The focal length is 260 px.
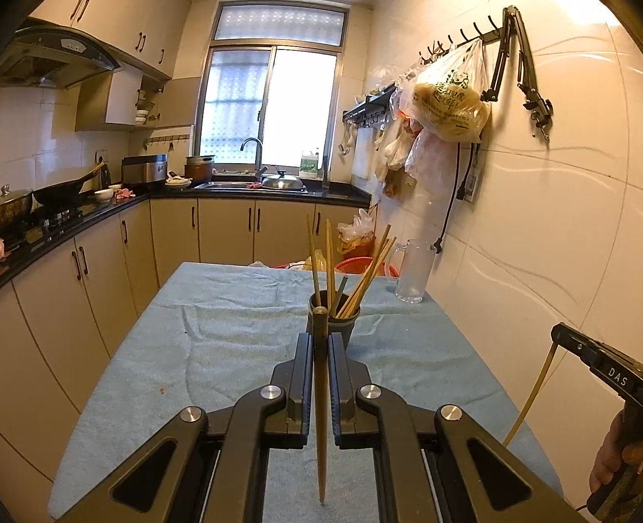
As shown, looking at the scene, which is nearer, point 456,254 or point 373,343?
point 373,343

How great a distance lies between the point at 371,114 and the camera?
59.04 inches

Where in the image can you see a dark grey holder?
[344, 326]

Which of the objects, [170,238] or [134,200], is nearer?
[134,200]

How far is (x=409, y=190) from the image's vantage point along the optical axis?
1.10 metres

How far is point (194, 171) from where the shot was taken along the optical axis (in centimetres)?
166.4

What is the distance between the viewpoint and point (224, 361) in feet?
1.24

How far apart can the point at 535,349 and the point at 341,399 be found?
0.60m

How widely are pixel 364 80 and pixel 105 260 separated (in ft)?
7.25

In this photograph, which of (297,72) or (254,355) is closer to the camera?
(254,355)

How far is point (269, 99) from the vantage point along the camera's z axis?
1.84 metres

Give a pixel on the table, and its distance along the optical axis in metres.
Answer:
[238, 329], 0.460 metres

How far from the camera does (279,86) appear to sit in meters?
1.80

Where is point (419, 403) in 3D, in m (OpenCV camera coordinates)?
(0.156, 0.221, 0.345)

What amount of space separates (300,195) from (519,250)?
4.162 feet

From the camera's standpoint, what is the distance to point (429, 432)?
60 millimetres

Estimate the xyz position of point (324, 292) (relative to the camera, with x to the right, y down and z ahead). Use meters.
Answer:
(0.005, 0.052, 0.436)

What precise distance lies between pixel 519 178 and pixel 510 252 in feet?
0.64

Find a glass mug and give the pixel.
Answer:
[414,271]

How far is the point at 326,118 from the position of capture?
6.445 feet
